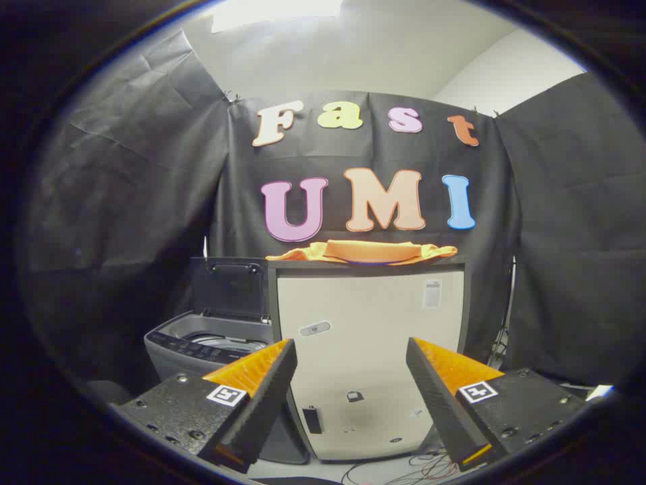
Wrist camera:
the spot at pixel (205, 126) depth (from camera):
31 in
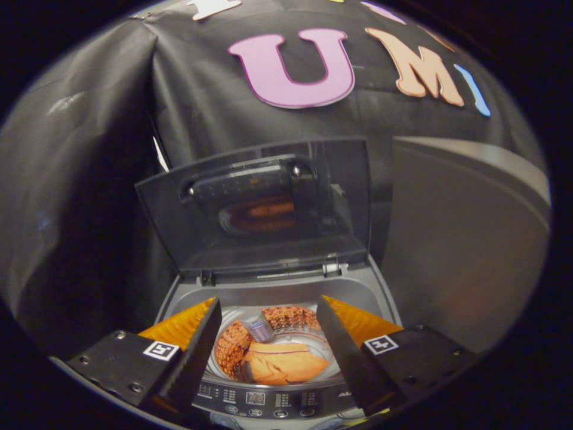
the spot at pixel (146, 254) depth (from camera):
13 in
